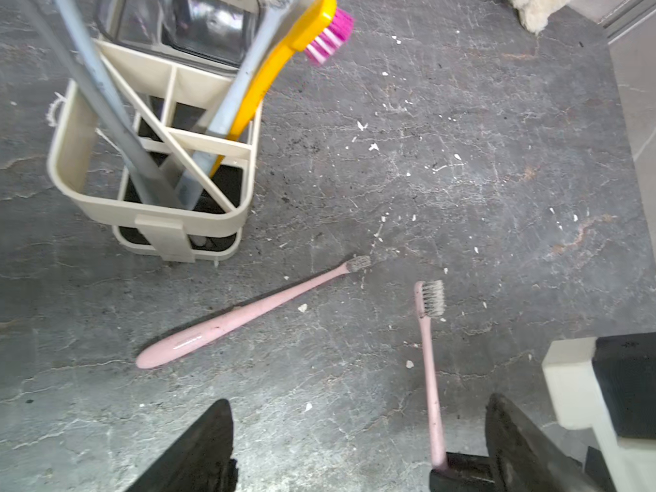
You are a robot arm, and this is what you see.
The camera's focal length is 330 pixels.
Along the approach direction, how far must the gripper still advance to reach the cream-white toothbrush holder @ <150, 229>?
Around 8.4 centimeters to go.
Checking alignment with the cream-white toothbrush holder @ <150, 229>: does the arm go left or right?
That's left.
